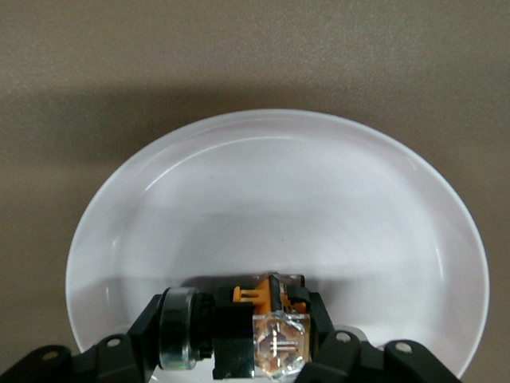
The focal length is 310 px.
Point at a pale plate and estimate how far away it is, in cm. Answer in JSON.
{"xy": [285, 191], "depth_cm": 13.6}
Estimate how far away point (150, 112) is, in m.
0.130
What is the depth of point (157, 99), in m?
0.129
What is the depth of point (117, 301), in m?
0.151
